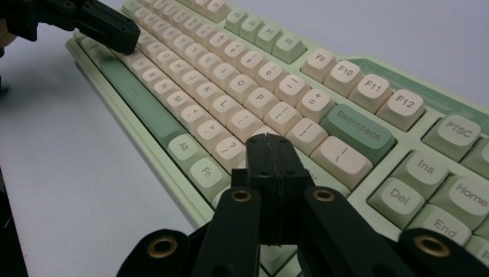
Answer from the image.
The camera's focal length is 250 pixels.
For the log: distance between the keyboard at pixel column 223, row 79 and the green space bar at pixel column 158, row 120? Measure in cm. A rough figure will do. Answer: 5
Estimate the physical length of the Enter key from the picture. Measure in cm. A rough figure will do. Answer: 4
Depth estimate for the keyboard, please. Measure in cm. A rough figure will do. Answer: 17
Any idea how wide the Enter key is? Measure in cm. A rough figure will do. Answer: 2
